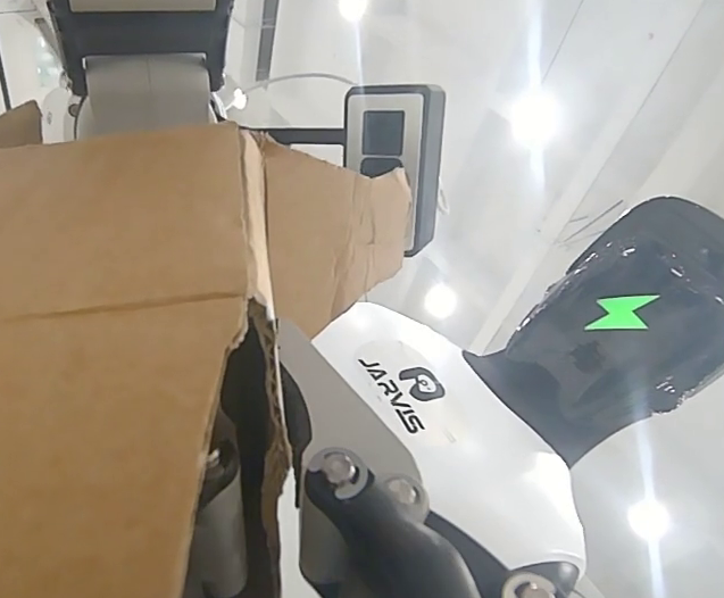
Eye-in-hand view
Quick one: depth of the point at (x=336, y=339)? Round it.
The point at (x=336, y=339) sits about 44 cm away.
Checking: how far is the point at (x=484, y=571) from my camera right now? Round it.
It's 8 cm away.
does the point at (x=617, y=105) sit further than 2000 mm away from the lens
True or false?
true
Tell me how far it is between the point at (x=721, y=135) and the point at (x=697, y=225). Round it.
Best guess: 385 cm.
